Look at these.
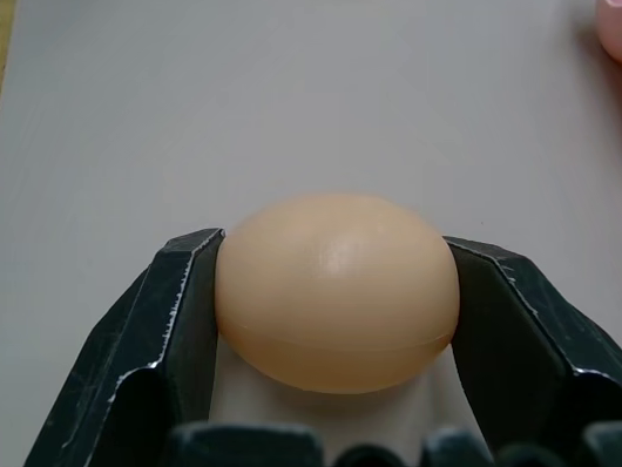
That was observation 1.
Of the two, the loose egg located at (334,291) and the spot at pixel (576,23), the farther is the spot at pixel (576,23).
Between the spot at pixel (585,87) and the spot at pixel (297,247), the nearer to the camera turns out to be the spot at pixel (297,247).
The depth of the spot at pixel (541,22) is 15.3 centimetres.
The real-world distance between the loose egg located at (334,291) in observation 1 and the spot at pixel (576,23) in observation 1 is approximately 14.1 centimetres.
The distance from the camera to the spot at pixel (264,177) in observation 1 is 11.3 centimetres.
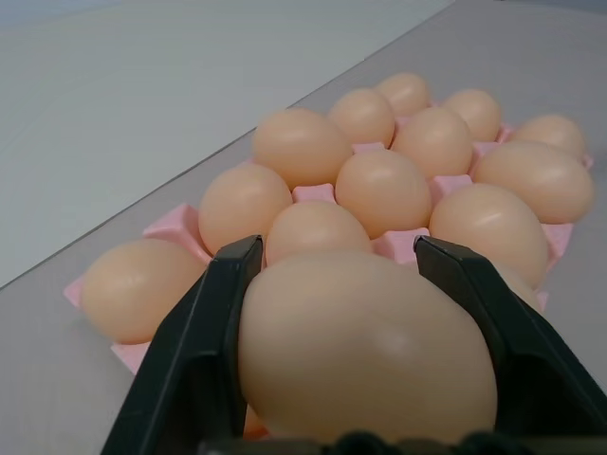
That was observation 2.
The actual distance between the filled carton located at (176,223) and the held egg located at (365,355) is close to 10.8 centimetres.
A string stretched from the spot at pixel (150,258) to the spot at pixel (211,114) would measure 18.7 centimetres.
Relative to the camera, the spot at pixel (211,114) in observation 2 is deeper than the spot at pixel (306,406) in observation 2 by 22.2 centimetres.
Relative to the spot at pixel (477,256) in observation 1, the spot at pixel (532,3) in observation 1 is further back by 7.2 centimetres.
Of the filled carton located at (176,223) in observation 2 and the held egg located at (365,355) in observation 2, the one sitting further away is the filled carton.
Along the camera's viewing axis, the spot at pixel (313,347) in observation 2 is 6.4 centimetres out.
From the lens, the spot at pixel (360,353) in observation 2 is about 6.3 centimetres away.
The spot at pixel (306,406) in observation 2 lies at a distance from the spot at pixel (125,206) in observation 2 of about 18.2 centimetres.
